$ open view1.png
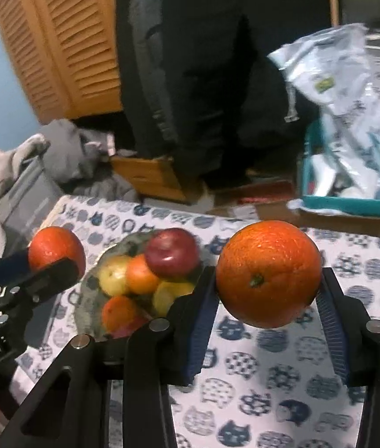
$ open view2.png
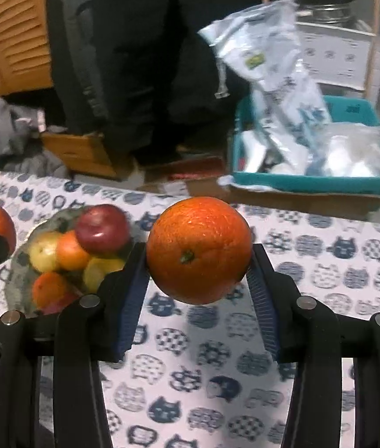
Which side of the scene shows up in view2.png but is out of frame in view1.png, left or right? Right.
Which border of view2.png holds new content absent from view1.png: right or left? Right.
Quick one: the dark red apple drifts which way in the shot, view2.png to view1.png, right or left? Right.
